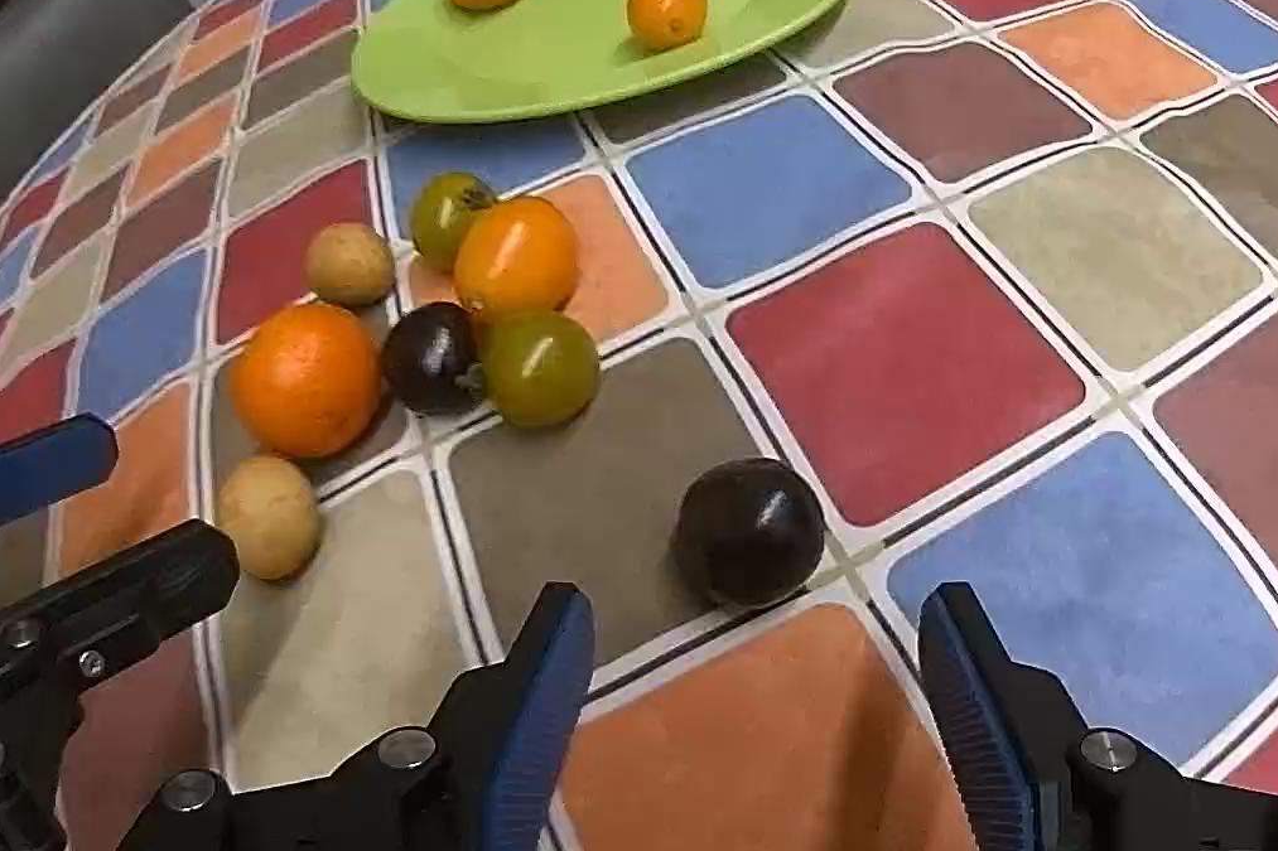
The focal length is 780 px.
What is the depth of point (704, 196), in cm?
22.3
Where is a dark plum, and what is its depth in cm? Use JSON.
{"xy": [747, 533], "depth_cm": 13.9}
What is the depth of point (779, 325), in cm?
19.2
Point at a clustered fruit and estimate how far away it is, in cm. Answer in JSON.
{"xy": [443, 328], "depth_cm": 17.6}
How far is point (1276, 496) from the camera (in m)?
0.149
